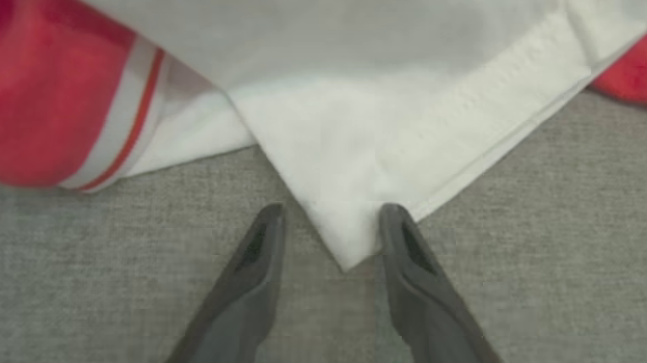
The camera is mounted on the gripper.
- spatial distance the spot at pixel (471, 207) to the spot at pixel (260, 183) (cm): 5.3
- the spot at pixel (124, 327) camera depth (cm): 8.7
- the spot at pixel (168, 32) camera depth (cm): 8.0
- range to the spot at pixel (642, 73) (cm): 11.7
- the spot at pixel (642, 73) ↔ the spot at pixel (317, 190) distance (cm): 9.9
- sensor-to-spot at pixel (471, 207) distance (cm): 10.6
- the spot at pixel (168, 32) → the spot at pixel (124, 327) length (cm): 6.2
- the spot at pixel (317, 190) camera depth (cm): 10.1
